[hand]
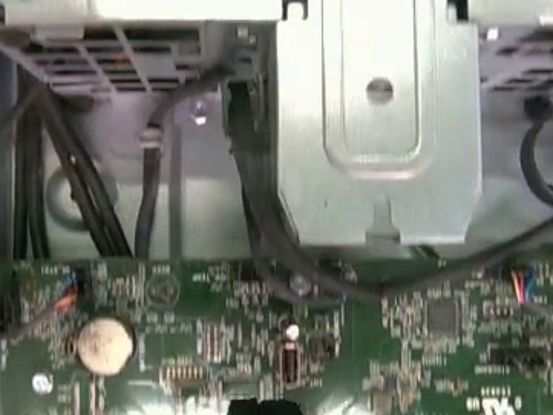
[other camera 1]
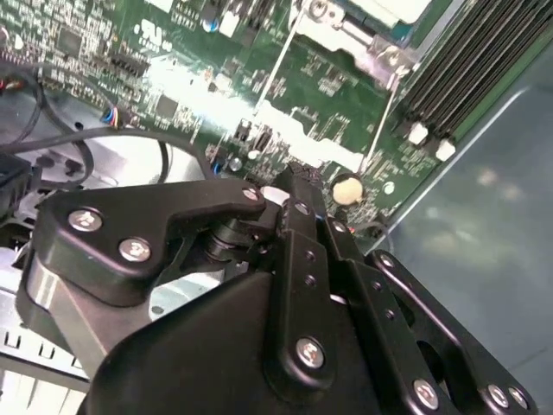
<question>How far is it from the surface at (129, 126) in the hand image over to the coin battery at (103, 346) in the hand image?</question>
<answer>around 8.5 centimetres</answer>
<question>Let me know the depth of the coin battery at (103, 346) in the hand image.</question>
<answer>around 21.2 centimetres</answer>
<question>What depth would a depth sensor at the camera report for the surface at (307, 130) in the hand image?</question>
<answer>around 14.3 centimetres</answer>
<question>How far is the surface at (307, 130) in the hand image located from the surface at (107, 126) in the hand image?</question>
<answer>around 11.9 centimetres</answer>
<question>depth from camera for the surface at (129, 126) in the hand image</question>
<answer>around 23.6 centimetres</answer>
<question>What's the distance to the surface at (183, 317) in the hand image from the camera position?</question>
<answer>around 22.1 centimetres</answer>
